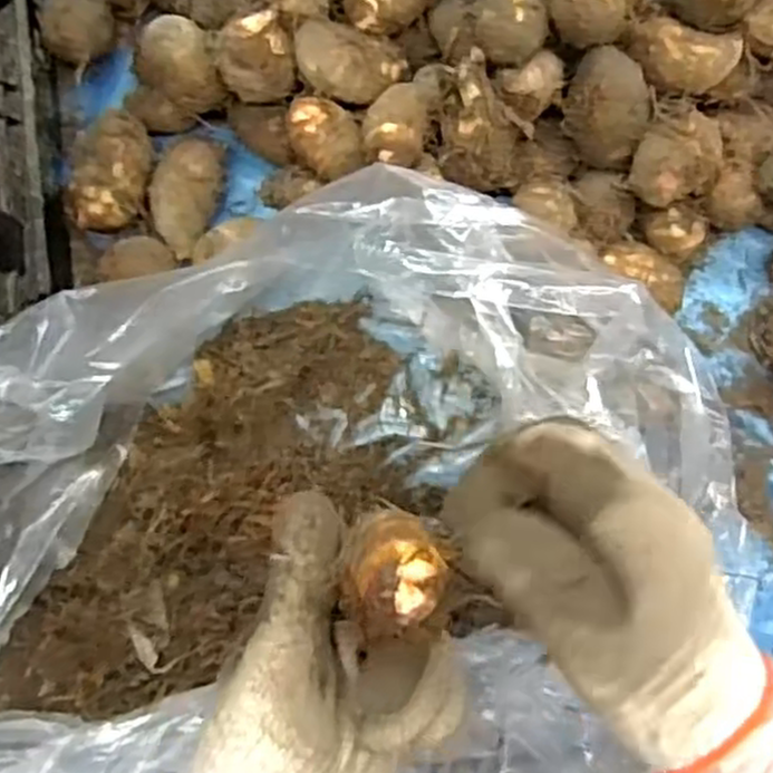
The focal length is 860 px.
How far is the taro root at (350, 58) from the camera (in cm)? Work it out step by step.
Edge pixels: (295, 29), (406, 77)
Real size ≈ 6.2 cm
Apparent size = √((406 - 295)² + (77 - 29)²) = 121 px
Depth = focal length × real size / apparent size = 860 × 6.2 / 121 = 44.1 cm
